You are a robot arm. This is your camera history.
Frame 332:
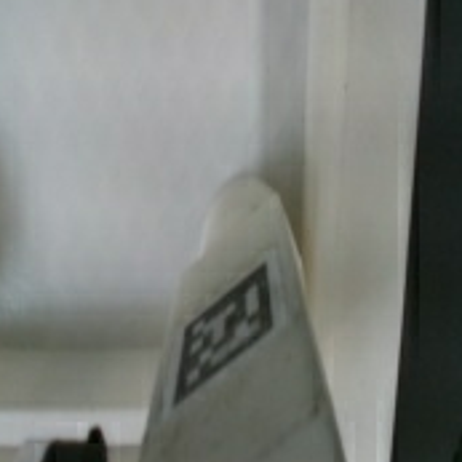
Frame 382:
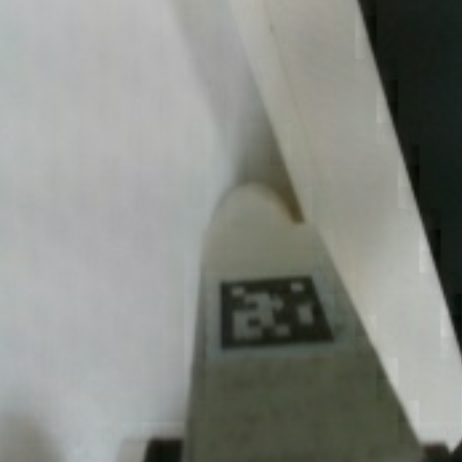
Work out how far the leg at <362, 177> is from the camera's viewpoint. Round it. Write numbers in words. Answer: eleven centimetres
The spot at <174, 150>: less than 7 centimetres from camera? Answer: no
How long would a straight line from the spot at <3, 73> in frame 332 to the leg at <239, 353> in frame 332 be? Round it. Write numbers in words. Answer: ten centimetres
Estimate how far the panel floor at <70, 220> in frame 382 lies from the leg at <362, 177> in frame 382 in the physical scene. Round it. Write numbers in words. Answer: nine centimetres
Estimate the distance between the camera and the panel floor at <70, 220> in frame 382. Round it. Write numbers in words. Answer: thirteen centimetres
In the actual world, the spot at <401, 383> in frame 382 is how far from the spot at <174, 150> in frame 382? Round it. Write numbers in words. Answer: eight centimetres
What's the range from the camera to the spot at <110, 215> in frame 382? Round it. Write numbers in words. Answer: thirteen centimetres
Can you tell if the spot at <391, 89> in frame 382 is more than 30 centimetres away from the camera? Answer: no
